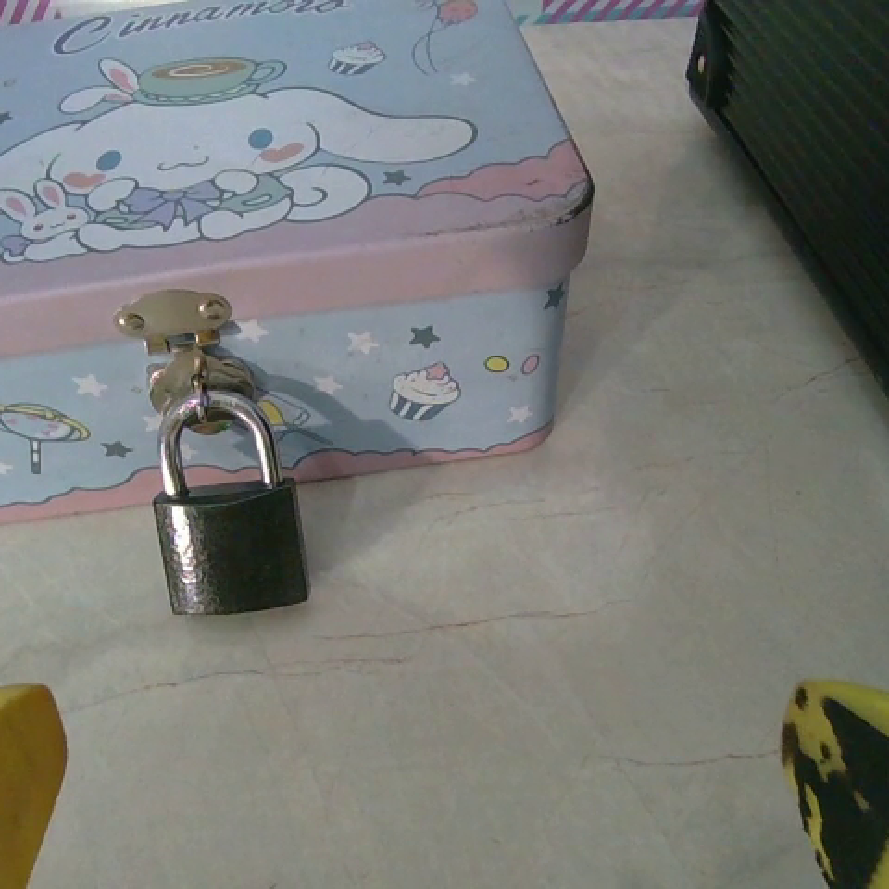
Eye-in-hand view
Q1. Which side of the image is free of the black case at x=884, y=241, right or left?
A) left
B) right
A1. A

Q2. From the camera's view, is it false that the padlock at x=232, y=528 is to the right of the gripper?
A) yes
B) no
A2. A

